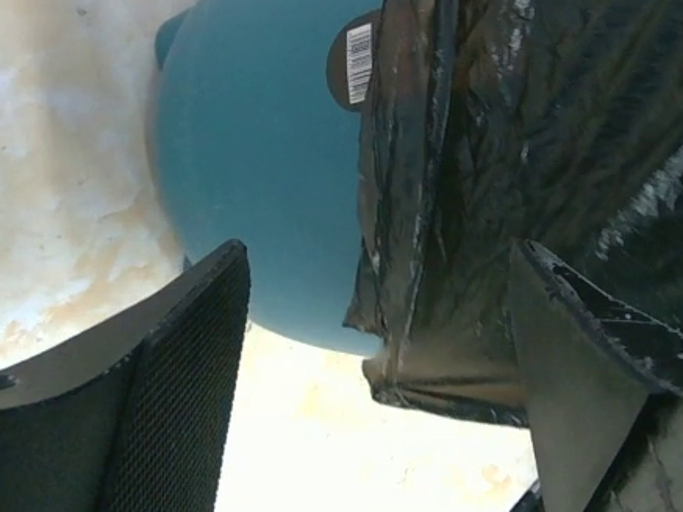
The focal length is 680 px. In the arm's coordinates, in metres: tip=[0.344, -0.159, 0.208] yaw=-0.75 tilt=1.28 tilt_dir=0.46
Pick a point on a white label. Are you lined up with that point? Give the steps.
White label: at (357, 36)
Spot straight below the gripper: (16, 288)
Error right in the picture ≈ 0.027 m
Error up in the picture ≈ 0.071 m
Picture right, in the arm's axes = (cos(yaw), sin(yaw)) = (cos(-0.75), sin(-0.75)) = (0.732, -0.682)
Picture up, in the arm's axes = (-sin(yaw), cos(yaw)) = (0.682, 0.732)
Move = error right * picture right + error up * picture up = 0.027 * (0.732, -0.682) + 0.071 * (0.682, 0.732) = (0.068, 0.034) m
Goal = tip + move = (0.344, -0.159) + (0.068, 0.034) = (0.412, -0.125) m
Length of the move = sqrt(0.068^2 + 0.034^2) = 0.076 m
Lined up (within 0.02 m)? 0.076 >= 0.02, so no
